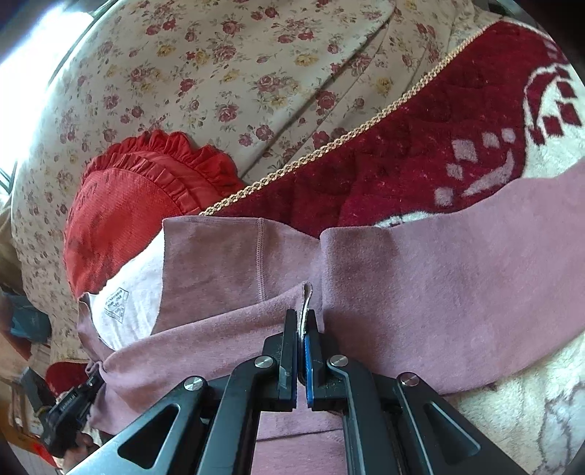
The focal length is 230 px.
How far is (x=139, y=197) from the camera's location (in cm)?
19.1

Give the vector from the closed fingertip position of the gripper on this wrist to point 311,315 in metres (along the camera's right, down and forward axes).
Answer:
(0.008, -0.006, -0.009)

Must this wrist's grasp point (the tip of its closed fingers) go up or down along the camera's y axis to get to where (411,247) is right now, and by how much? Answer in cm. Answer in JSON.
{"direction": "up", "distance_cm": 4.4}

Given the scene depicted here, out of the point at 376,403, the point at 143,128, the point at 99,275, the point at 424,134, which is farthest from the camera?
the point at 143,128

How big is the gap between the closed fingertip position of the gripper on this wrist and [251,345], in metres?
0.040

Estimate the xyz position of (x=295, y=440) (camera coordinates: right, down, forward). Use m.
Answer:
(0.001, 0.108, 0.102)

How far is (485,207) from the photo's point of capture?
11.5 cm

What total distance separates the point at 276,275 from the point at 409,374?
0.122 meters

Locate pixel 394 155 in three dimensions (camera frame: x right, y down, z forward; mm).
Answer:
(92, -95, 177)

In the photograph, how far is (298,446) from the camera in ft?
0.325

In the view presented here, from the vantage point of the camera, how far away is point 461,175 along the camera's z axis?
143 mm

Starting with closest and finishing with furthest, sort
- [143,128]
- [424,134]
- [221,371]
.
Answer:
[221,371]
[424,134]
[143,128]

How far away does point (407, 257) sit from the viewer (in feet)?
0.430

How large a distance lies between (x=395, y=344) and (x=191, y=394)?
0.338ft

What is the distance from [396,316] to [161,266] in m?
0.186

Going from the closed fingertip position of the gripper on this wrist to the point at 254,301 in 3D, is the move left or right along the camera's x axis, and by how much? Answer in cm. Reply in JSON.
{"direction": "left", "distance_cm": 3.1}

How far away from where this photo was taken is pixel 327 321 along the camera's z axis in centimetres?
12.4

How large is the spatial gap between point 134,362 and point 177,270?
10.8 cm

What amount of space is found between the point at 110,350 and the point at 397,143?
377 millimetres

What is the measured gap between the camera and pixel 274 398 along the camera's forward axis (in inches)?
2.68

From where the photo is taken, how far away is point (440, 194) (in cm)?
14.8

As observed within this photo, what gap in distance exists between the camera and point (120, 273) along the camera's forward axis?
184 millimetres

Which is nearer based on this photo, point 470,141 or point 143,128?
point 470,141

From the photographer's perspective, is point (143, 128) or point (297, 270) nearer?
point (297, 270)

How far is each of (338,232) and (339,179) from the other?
7.8cm

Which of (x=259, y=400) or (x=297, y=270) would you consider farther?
(x=297, y=270)

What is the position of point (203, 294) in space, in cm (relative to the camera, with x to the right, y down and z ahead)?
(-7.3, 2.9, 17.0)
